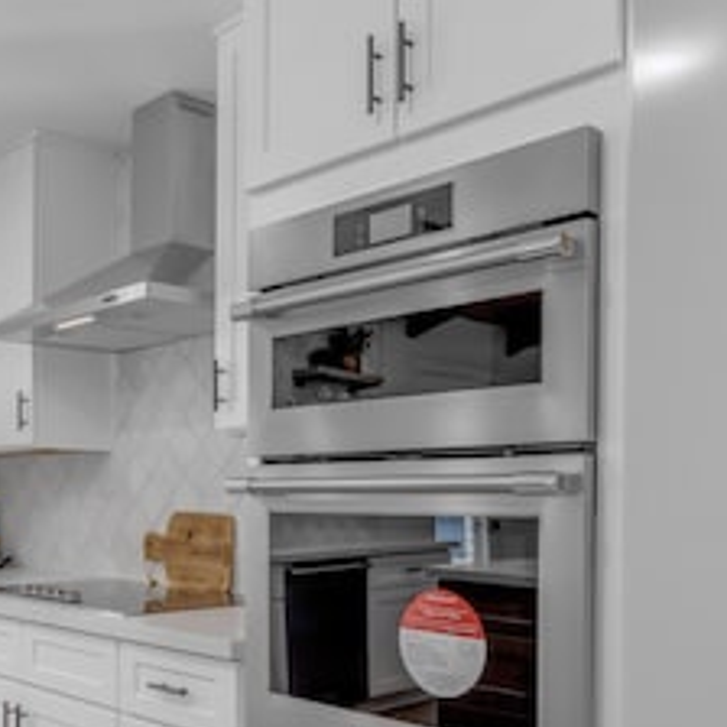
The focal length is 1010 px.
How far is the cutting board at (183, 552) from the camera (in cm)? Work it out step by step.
Endpoints: (142, 552), (235, 552)
Actual size ≈ 29.8 cm
Size in the image = 235 - 142 = 93 px
Distance = focal length · actual size / size in the image = 1010 · 29.8 / 93 = 323.6 cm
